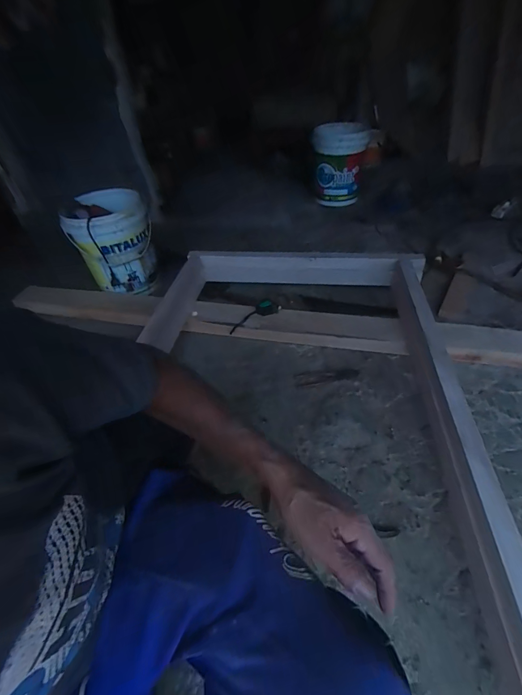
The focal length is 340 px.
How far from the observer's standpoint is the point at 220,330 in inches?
46.94

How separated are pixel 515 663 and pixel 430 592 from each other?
0.142m

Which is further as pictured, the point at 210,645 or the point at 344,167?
the point at 344,167

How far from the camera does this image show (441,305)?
125.2 cm

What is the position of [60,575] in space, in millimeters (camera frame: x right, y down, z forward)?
(-130, 148, 220)

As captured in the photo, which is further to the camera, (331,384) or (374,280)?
(374,280)

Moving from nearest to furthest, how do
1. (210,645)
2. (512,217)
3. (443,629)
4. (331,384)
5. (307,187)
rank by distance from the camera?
(210,645), (443,629), (331,384), (512,217), (307,187)

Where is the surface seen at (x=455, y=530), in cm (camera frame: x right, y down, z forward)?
(41.9, 39.3, 72.8)

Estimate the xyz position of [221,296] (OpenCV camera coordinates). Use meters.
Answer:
(-0.158, -0.209, 1.366)

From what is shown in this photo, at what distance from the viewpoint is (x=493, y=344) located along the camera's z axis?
1047mm

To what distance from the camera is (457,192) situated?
206.9 cm

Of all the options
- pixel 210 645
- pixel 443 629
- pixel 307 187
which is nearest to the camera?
pixel 210 645

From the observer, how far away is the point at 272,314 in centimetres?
119.5

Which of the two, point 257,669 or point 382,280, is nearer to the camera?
point 257,669

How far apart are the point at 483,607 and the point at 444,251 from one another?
4.386ft

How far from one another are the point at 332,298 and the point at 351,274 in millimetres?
119

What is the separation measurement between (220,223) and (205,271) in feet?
2.422

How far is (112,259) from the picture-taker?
1267mm

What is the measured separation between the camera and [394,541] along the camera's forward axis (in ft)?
2.367

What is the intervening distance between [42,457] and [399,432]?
888 millimetres

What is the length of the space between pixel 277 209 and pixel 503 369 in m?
1.592

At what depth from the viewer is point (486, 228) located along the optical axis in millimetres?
1614

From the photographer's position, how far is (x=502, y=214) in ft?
5.452
